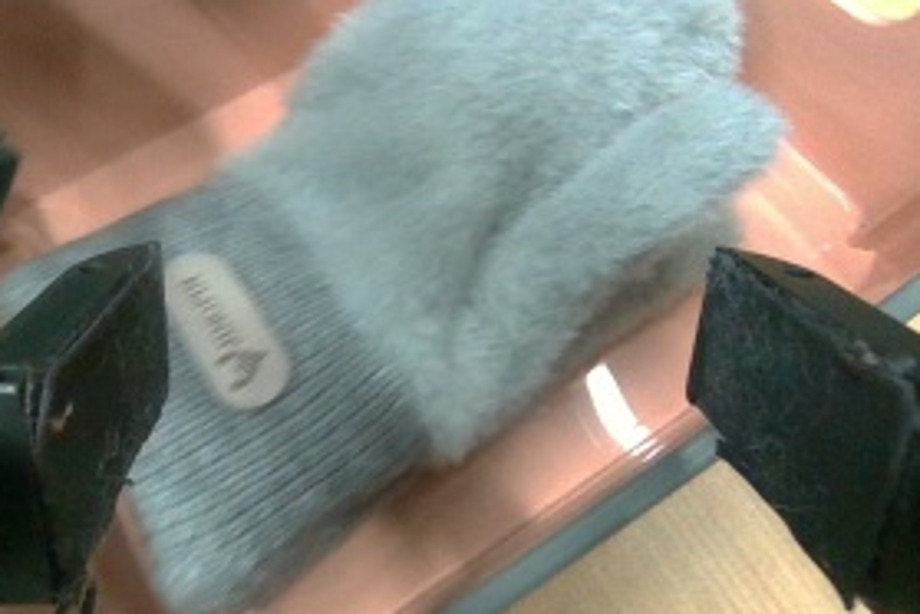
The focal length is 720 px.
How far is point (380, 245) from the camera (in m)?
0.159
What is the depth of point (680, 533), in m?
0.187
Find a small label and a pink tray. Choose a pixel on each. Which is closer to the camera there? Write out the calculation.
Small label: at (215, 315), depth ≈ 14.9 cm
Pink tray: at (123, 61), depth ≈ 22.9 cm
Compare the depths: 14.9 < 22.9
Closer: small label
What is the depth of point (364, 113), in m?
0.171
